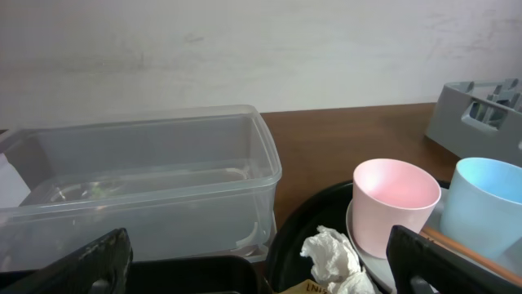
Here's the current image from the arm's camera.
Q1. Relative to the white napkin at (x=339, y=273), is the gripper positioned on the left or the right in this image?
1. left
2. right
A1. 1. left

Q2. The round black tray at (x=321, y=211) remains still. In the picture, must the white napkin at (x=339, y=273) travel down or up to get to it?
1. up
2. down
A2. 1. up

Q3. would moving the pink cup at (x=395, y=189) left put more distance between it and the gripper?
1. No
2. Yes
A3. 1. No

